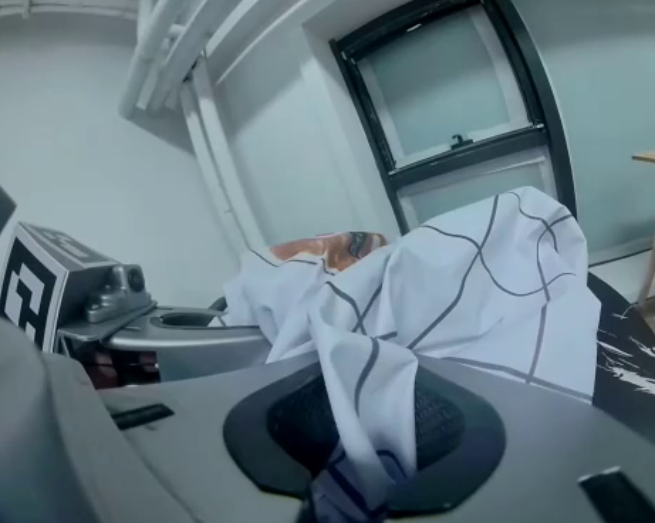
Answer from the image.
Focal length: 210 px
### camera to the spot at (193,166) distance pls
135.6 centimetres

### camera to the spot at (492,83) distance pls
62.5 centimetres

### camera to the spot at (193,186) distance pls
135.8 centimetres

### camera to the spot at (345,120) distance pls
86.8 centimetres

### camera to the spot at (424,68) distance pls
76.0 centimetres

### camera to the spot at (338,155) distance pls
89.0 centimetres

